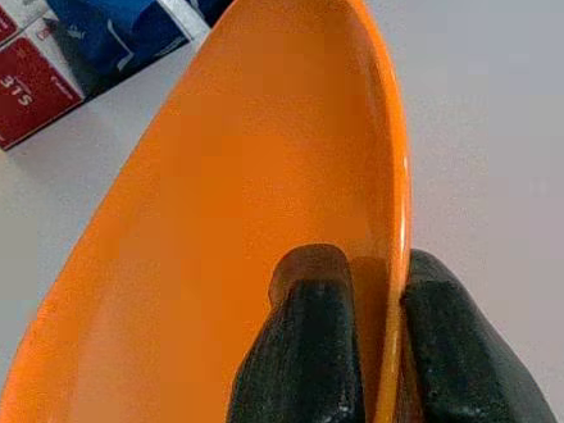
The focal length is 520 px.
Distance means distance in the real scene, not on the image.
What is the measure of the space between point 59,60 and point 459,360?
0.791m

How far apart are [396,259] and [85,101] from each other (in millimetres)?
757

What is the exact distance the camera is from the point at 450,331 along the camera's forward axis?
0.065 meters

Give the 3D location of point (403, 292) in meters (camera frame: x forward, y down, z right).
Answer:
(0.074, 0.012, 0.018)

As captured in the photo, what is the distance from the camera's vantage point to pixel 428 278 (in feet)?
0.246

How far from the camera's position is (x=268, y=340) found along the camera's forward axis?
0.232ft

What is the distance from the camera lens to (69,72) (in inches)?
29.73

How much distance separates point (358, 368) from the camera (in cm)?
6.5

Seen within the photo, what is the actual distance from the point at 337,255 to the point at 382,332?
15 millimetres

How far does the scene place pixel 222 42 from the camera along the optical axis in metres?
0.178

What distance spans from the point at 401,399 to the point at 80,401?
169mm

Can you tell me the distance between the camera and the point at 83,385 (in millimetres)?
205

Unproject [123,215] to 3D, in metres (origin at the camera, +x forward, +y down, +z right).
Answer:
(0.227, 0.002, -0.067)

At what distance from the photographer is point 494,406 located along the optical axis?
5.8cm

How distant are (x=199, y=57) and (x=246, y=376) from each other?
0.485 ft

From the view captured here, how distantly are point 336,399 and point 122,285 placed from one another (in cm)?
17.2

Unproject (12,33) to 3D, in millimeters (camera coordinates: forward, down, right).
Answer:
(710, -230, -349)

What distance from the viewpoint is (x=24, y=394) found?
0.206m
